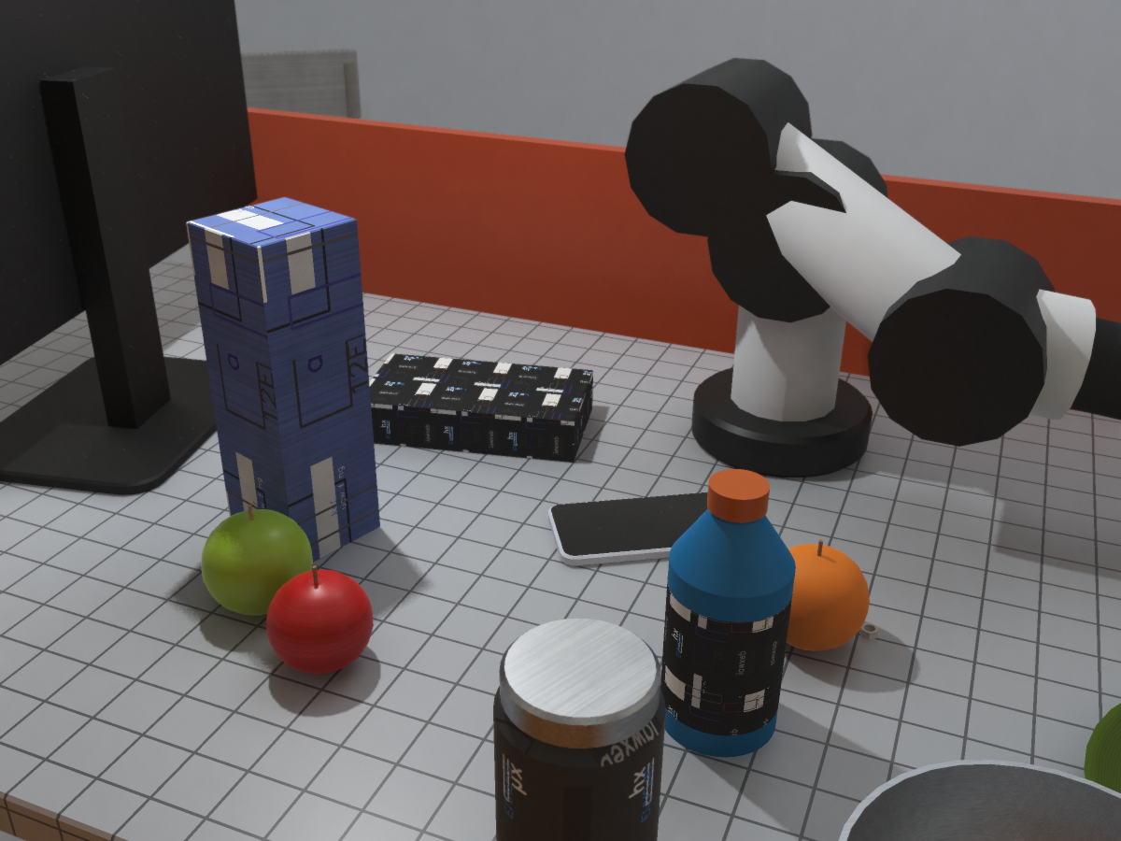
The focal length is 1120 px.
Q1. I need to know: is the box at (x=481, y=406) nearer the camera than the surface at (x=519, y=353) is?
A1. Yep.

Q2. I need to know: is the surface at (x=546, y=570) nearer the camera than the jar at (x=578, y=735) is?
A2. Nope.

Q3. I need to know: is the nut at (x=869, y=631) nearer the camera than the surface at (x=41, y=369) is?
A3. Yep.

Q4. I need to know: is the surface at (x=62, y=468) nearer the camera than the surface at (x=38, y=347) is?
A4. Yep.

Q5. I need to know: is the surface at (x=349, y=237) nearer the camera than the surface at (x=834, y=357) is?
A5. Yep.

Q6. Kindly provide the distance between the nut at (x=869, y=631) and the box at (x=481, y=406). I need it in cm. Number only.
A6. 34.3

